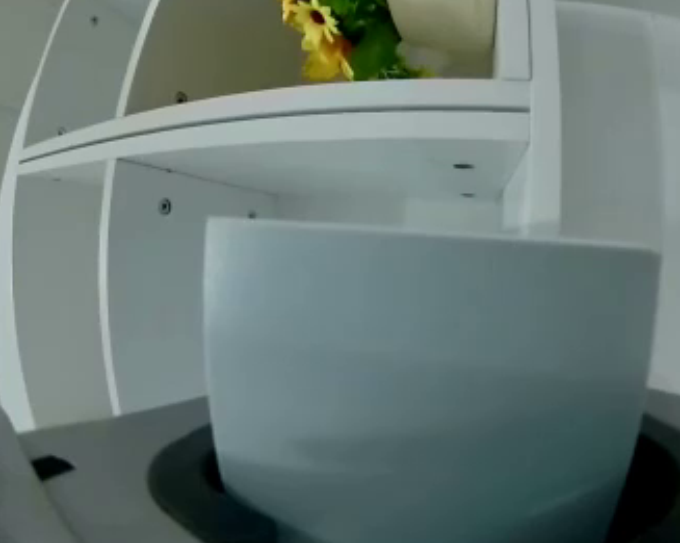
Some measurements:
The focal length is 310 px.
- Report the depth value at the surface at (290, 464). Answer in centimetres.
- 6.1 cm
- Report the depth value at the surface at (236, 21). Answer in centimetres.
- 31.4 cm
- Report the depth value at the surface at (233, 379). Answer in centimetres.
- 6.2 cm
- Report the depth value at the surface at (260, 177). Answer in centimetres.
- 31.9 cm
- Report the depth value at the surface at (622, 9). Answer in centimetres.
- 23.1 cm
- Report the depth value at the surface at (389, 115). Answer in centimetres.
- 14.7 cm
